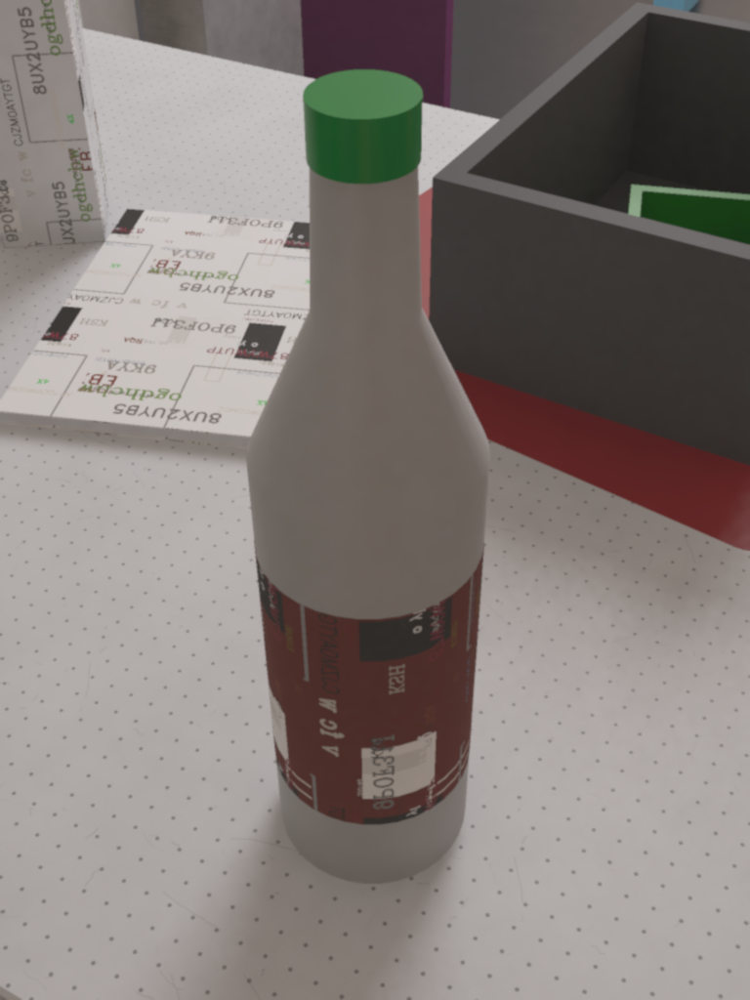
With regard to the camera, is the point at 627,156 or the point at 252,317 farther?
the point at 627,156

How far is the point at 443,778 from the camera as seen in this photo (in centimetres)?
45.1

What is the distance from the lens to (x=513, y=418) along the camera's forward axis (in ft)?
2.292

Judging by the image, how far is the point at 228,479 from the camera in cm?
66.1

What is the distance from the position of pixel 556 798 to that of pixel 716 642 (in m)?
0.120

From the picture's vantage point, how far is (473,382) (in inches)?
28.54

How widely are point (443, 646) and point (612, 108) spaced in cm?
56.2

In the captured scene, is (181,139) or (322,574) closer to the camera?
(322,574)

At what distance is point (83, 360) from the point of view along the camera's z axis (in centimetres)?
72.9

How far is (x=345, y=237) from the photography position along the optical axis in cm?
31.9

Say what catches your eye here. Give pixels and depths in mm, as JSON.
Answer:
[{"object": "book", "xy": [171, 331], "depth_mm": 751}]

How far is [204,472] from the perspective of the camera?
26.20 inches

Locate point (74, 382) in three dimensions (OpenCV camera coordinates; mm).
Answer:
(-174, -68, 712)

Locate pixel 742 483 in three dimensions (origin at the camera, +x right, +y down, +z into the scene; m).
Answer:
(0.196, -0.009, 0.654)

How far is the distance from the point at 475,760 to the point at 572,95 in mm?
446

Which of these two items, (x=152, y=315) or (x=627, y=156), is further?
(x=627, y=156)

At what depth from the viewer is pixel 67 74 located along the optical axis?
773 mm

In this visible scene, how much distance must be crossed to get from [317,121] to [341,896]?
0.985 feet
